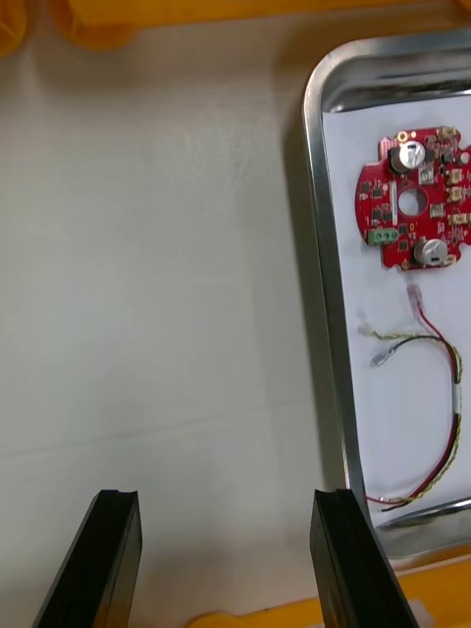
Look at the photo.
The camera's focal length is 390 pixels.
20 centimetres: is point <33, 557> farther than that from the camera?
Yep
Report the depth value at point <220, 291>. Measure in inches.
10
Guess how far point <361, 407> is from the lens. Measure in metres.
0.28
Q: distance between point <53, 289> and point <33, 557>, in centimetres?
19
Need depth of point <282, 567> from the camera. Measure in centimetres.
30
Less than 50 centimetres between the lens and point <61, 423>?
Yep
